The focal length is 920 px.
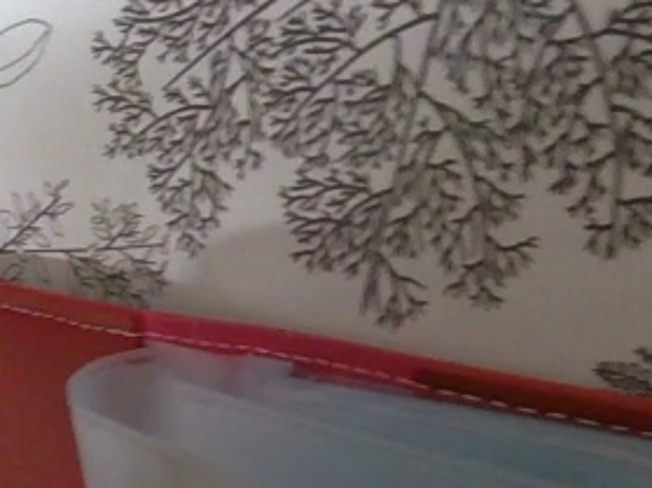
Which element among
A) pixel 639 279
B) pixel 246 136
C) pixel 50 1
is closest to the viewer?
pixel 639 279

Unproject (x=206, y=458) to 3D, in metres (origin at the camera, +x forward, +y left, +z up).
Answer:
(0.115, 0.015, -0.028)

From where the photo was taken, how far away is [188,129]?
123 mm

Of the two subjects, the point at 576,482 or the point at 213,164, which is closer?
the point at 576,482

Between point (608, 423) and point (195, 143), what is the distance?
0.207 ft

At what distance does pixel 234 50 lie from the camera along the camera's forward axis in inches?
4.61

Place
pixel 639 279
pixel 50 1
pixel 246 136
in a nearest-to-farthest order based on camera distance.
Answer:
pixel 639 279, pixel 246 136, pixel 50 1

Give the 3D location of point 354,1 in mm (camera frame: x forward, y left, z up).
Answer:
(106, -3, 27)

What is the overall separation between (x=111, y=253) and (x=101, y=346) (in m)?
0.014

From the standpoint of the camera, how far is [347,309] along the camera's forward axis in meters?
0.110

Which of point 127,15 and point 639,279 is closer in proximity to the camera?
point 639,279

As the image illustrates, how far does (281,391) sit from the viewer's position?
11.1cm

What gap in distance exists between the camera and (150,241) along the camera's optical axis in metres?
0.129

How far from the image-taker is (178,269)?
0.415 ft

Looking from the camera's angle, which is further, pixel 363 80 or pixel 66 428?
pixel 66 428

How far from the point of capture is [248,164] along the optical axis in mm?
117

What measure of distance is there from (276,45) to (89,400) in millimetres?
57

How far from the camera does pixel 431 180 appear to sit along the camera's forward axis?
10.2 cm

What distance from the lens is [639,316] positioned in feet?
0.295

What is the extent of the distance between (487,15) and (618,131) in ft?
0.059

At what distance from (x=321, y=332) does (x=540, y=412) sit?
1.15 inches

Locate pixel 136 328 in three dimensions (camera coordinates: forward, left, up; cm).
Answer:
(13.1, 2.8, -1.2)
